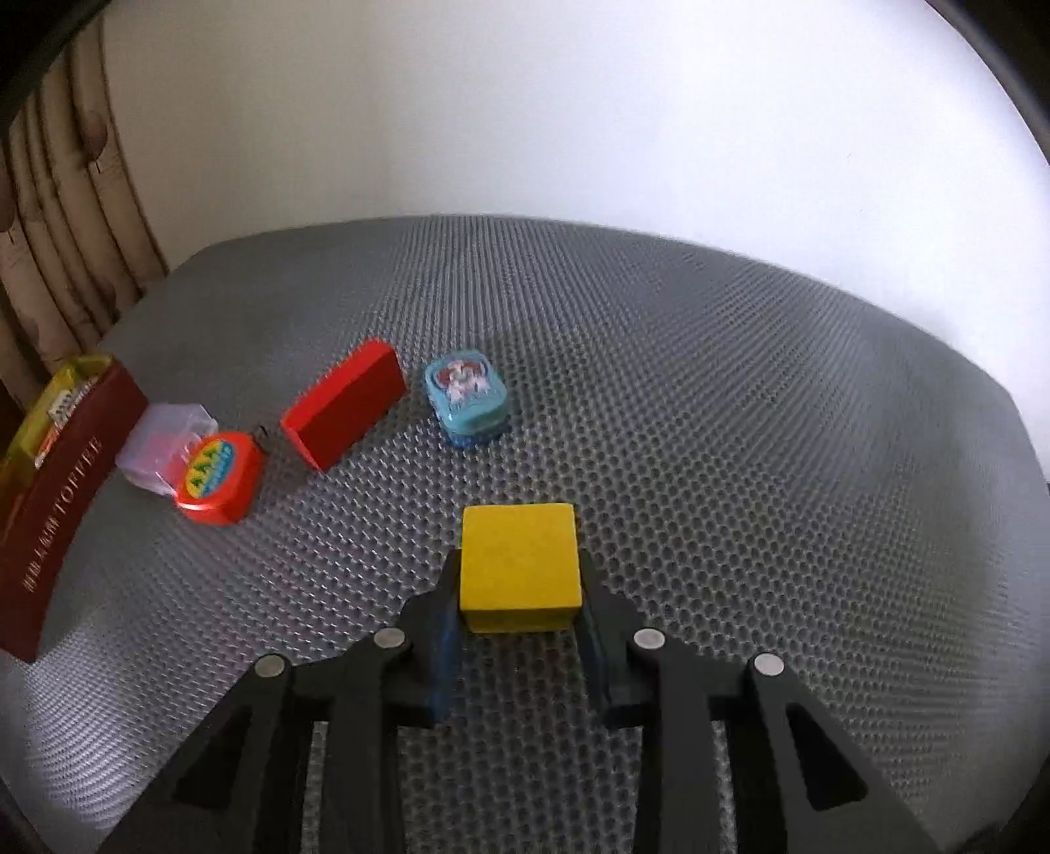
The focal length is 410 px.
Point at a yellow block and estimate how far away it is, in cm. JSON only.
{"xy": [519, 570], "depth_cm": 9.8}
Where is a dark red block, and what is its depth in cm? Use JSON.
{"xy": [362, 387], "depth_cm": 16.4}
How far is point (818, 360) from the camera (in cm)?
18.8
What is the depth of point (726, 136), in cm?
22.8
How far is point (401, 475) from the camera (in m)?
0.155
